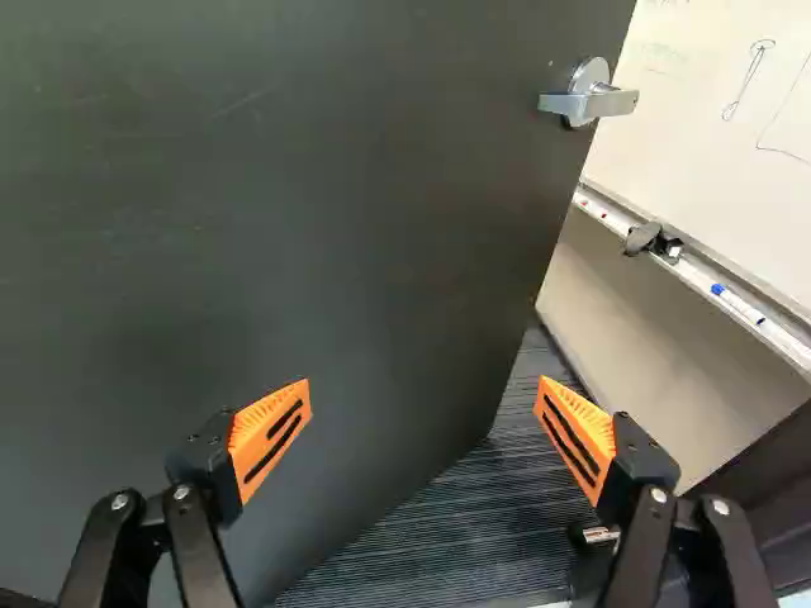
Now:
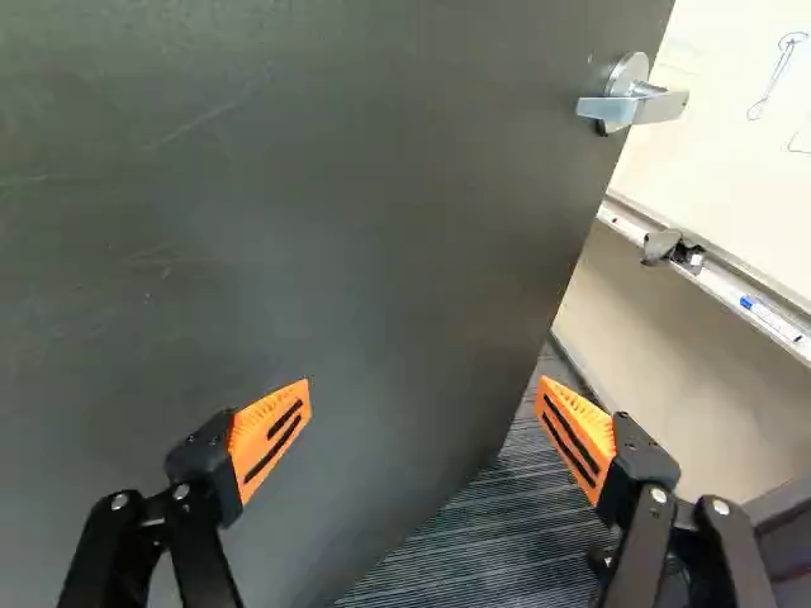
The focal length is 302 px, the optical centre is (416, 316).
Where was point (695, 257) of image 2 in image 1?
[673, 249]
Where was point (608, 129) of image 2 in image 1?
[573, 124]
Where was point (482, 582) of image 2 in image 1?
[467, 548]
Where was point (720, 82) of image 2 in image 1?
[699, 85]
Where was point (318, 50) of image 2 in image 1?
[322, 54]
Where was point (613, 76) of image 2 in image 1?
[575, 78]
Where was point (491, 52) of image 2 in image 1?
[459, 57]
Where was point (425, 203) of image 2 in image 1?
[407, 178]
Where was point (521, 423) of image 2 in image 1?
[509, 409]
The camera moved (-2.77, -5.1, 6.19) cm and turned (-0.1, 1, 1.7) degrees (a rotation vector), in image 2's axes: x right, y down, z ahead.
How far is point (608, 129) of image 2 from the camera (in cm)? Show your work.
Same point in image 1: (573, 124)
Lens distortion: small
Without the rotation = (573, 124) rotated by (0.1, -1, -1.7) degrees = (561, 120)
Parallax in x = 561 - 608 = -47 px
Pixels from centre = 561 - 416 = 145 px
Depth = (focal length * move right - pixels from centre * move ahead) / parallax = (302 * (-2.77) - 145 * 6.19) / (-47) = (-836.54 - 897.55) / (-47) = -1734.09 / (-47) = 36.9 cm
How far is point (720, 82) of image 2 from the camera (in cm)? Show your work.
Same point in image 1: (699, 85)
Lens distortion: too large to triangulate
Estimated depth ≈ 62.5 cm
